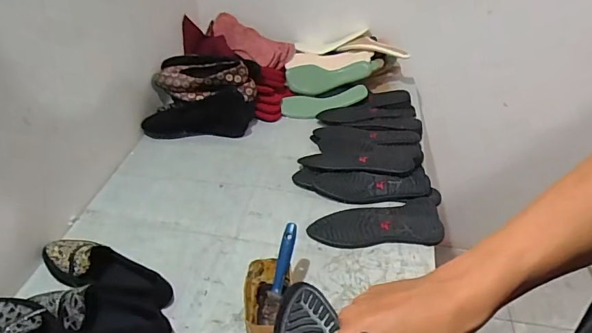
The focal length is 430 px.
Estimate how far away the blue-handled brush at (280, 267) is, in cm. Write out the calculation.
Edge pixels: (295, 223), (265, 324)
Physical span across the line of sight: about 16.5 cm
Span in the image = sqrt((295 - 265)^2 + (324 - 223)^2) = 105 px
Depth = focal length * physical span / span in the image = 430 * 16.5 / 105 = 67.6 cm
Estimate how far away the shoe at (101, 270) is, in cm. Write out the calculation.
Edge pixels: (42, 257), (172, 288)
Physical span across the line of sight: about 22.3 cm
Span in the image = sqrt((172 - 42)^2 + (288 - 257)^2) = 134 px
Depth = focal length * physical span / span in the image = 430 * 22.3 / 134 = 71.6 cm
